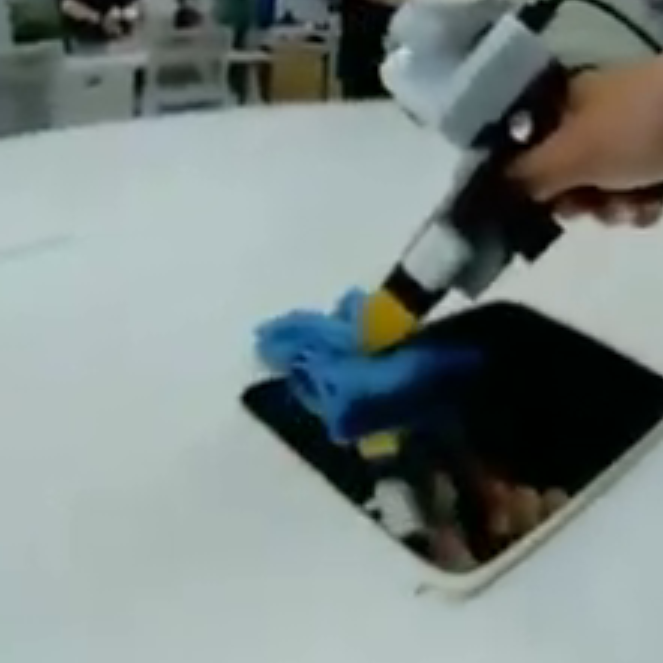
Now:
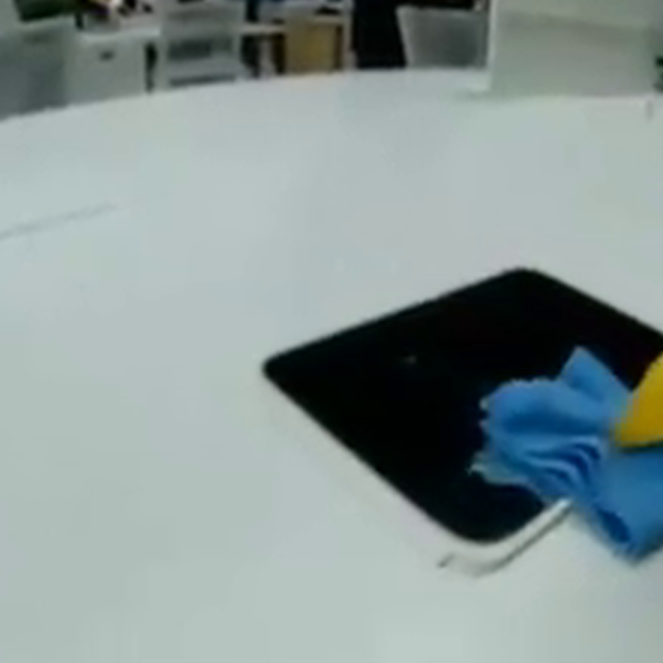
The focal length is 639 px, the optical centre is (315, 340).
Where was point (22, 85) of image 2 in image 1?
[10, 107]
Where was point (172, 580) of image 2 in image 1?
[156, 601]
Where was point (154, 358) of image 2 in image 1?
[139, 382]
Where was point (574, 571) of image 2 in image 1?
[556, 593]
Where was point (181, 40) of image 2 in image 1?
[170, 66]
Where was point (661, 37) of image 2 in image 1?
hidden
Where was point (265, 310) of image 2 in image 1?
[249, 337]
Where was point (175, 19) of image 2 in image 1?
[164, 45]
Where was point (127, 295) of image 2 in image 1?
[113, 319]
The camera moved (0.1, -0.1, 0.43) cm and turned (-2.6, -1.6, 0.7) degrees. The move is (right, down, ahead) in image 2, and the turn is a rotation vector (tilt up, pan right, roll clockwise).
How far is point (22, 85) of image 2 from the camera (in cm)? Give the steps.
Same point in image 1: (10, 107)
Lens distortion: too large to triangulate
Depth ~ 157.3 cm
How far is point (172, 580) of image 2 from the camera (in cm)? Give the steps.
Same point in image 1: (156, 601)
Lens distortion: too large to triangulate
Depth ~ 22.0 cm
